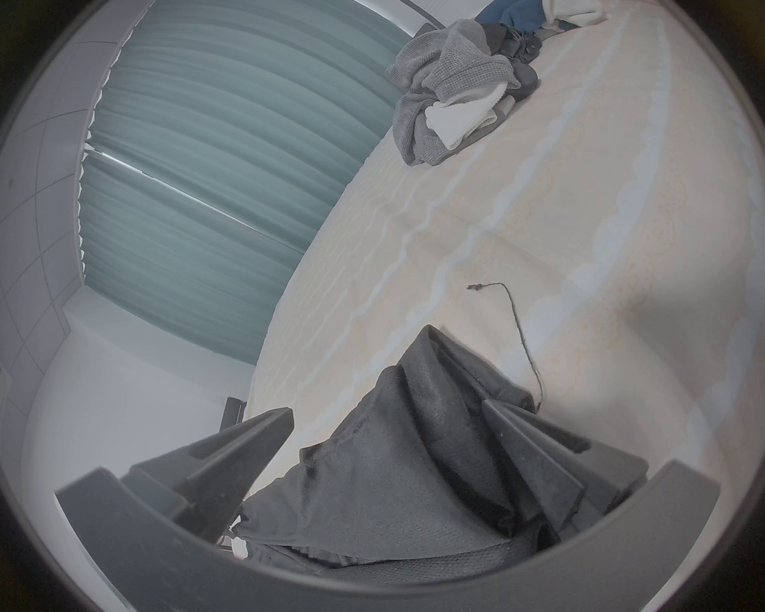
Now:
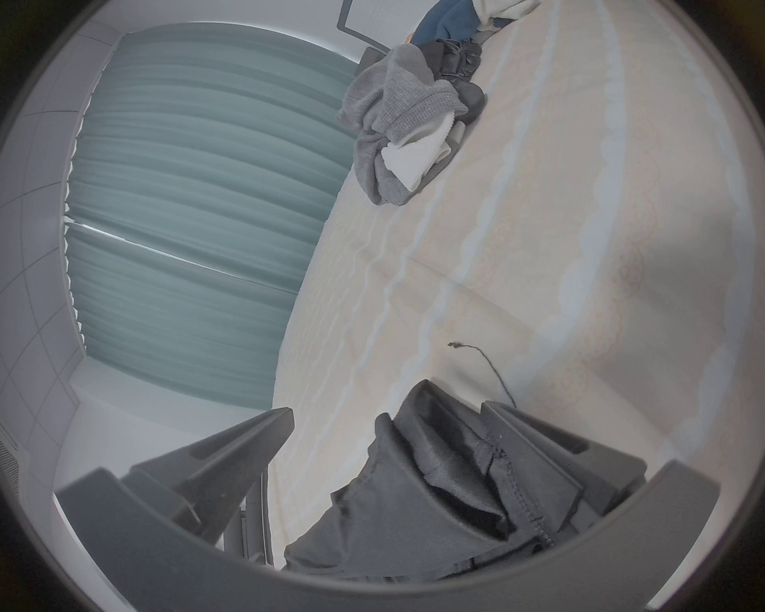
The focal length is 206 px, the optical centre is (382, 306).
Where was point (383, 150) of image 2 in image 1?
[427, 109]
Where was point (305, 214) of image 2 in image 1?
[327, 174]
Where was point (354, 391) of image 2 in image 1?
[349, 338]
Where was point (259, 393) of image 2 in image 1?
[249, 345]
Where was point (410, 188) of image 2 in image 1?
[449, 146]
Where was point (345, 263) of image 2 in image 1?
[363, 218]
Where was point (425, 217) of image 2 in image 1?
[459, 174]
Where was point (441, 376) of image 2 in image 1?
[452, 322]
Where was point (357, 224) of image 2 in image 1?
[383, 183]
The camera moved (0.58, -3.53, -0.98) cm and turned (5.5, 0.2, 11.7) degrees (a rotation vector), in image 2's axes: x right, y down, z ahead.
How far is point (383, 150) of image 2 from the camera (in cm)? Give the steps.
Same point in image 1: (427, 109)
Lens distortion: too large to triangulate
Depth ≈ 23.9 cm
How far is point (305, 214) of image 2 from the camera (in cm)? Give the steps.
Same point in image 1: (327, 174)
Lens distortion: too large to triangulate
Depth ≈ 128.4 cm
